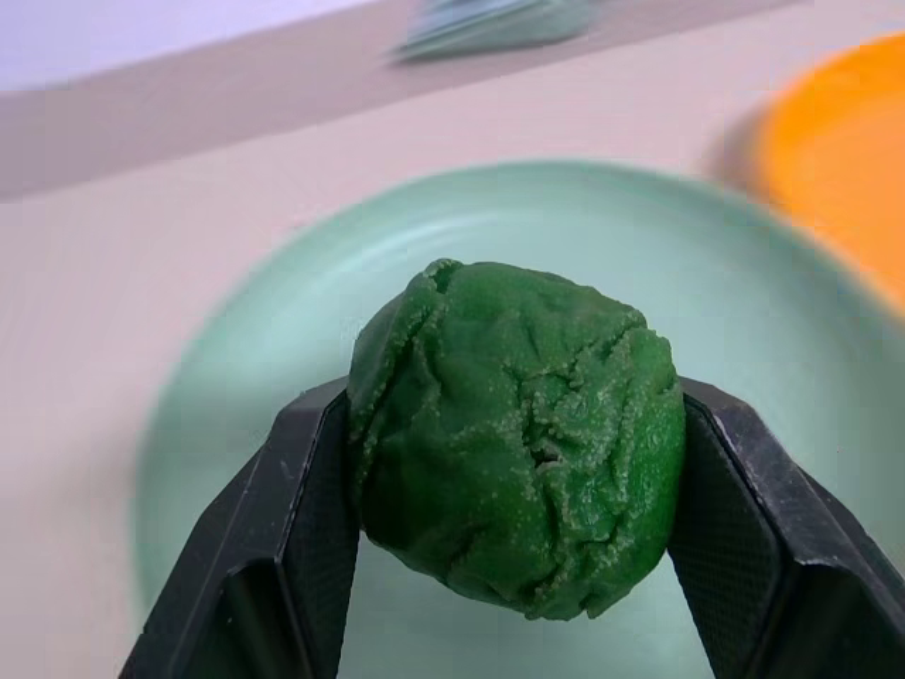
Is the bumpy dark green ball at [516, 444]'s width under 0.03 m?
No.

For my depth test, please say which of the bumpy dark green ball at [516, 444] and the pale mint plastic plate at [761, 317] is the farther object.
That would be the pale mint plastic plate.

